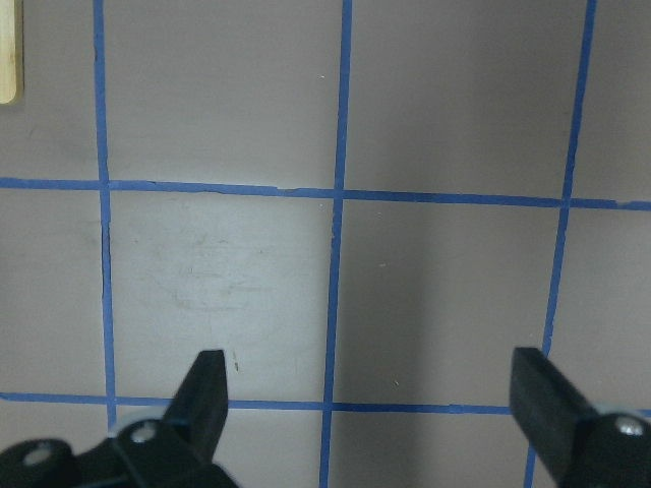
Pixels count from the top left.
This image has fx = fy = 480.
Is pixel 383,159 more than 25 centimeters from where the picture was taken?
yes
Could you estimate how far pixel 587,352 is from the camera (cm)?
52.4 centimeters from the camera.
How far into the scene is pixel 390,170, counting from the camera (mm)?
Estimated at 481 millimeters.
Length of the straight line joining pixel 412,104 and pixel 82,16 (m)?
Best guess: 0.325 meters.
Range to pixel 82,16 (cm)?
I'd say 44.8 centimeters.
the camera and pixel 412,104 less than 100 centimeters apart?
yes
